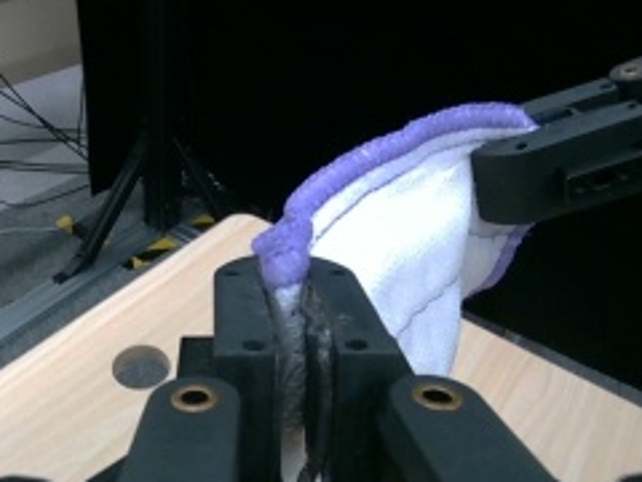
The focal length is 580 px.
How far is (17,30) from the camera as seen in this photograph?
1448 millimetres

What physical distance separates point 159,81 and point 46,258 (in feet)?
1.84

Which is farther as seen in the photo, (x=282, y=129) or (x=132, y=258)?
(x=132, y=258)

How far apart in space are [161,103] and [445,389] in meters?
1.41

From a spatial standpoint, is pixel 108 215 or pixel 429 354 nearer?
pixel 429 354

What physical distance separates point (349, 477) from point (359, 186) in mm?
74

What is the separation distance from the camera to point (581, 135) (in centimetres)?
15.2

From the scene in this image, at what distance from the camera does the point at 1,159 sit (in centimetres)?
178.6

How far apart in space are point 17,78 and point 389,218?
1672 mm

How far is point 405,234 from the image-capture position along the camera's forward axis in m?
0.14

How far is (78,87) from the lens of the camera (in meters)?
2.19

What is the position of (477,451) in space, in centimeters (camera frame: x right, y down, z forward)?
(1.6, 2.2, 6.4)

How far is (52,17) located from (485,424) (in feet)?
5.76

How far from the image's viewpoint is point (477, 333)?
0.58 meters

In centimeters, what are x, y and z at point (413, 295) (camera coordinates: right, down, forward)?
(2.2, 1.4, 14.7)

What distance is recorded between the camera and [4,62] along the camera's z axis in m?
1.46

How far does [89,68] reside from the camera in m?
1.32

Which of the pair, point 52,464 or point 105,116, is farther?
point 105,116

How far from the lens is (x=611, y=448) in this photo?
0.50 metres

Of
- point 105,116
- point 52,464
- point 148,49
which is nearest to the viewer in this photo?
point 52,464

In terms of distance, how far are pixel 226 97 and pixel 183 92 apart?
0.408ft

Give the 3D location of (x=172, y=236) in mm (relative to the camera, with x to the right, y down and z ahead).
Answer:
(-419, -12, 1595)

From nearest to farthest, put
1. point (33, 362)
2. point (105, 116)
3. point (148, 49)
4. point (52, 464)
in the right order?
point (52, 464), point (33, 362), point (148, 49), point (105, 116)
